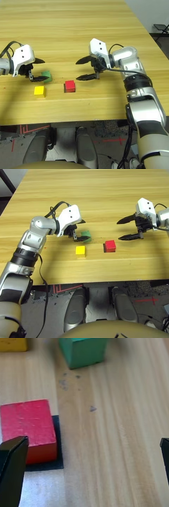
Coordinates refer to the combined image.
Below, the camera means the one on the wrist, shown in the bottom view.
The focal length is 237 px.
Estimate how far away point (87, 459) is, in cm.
20.9
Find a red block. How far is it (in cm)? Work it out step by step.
Pixel: (27, 427)
Edges: (24, 402), (32, 463)
Apparent span = √((32 − 24)² + (463 − 402)²) = 62 px
Actual span ≈ 5.1 cm
Depth = focal length × actual span / apparent span = 237 × 5.1 / 62 = 19.5 cm
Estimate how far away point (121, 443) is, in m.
0.218
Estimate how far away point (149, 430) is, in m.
0.227
